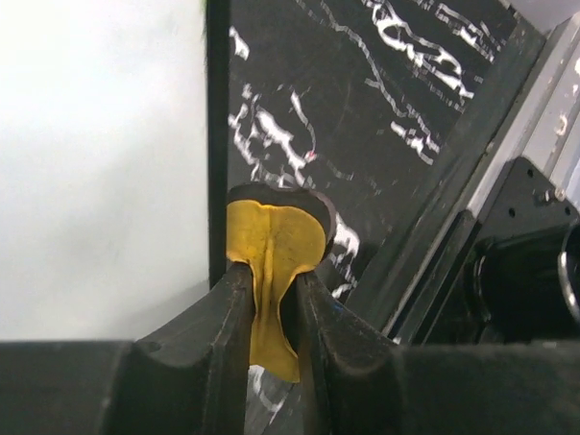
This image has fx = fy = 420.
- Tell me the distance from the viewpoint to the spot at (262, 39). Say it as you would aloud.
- Two hundred forty-three millimetres
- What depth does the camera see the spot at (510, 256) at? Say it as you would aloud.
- Two hundred thirty-one millimetres
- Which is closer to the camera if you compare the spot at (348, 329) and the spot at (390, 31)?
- The spot at (348, 329)
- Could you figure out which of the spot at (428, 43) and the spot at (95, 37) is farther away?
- The spot at (428, 43)
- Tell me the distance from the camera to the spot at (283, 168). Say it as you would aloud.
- Two hundred twenty-six millimetres
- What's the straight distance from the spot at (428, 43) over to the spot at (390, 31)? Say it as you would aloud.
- Thirty-three millimetres
